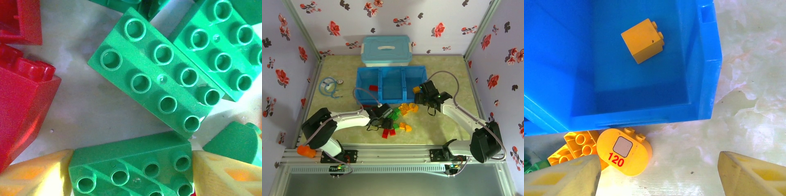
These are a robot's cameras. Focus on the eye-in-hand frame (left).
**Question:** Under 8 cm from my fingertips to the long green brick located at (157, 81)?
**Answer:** yes

